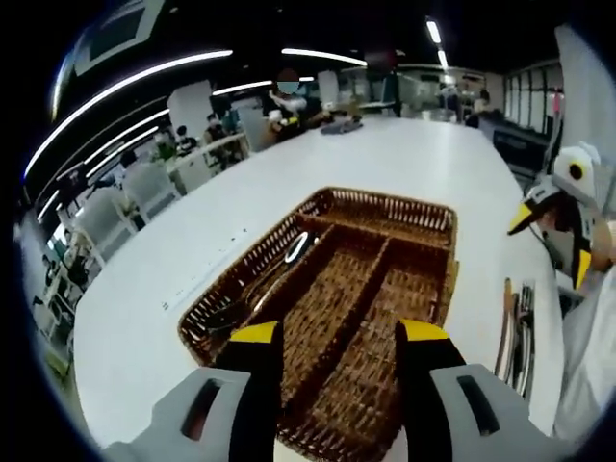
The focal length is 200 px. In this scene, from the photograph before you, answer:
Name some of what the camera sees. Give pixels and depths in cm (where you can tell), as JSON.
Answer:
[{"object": "wicker tray", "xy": [435, 308]}, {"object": "white tabletop", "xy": [192, 250], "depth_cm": 37.6}]

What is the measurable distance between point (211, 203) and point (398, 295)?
592 mm

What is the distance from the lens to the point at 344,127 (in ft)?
3.37

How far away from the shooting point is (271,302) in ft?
0.68

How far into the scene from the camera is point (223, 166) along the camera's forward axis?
285.3 cm

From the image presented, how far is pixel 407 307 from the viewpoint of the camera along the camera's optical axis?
214 millimetres

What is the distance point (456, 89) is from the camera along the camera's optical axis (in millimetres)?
2833

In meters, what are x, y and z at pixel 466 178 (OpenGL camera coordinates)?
(0.366, 0.158, -0.445)

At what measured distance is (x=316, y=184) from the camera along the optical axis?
0.52m

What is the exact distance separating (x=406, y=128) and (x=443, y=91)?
377.6 cm

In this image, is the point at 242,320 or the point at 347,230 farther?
the point at 347,230

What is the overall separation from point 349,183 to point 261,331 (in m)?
0.45

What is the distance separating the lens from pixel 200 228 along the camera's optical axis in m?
0.45

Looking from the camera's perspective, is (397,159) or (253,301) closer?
(253,301)

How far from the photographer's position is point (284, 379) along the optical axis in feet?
0.53

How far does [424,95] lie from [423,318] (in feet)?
15.64

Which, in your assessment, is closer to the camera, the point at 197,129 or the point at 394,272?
the point at 394,272

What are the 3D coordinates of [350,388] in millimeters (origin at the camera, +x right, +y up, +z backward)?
(19, -142, -153)
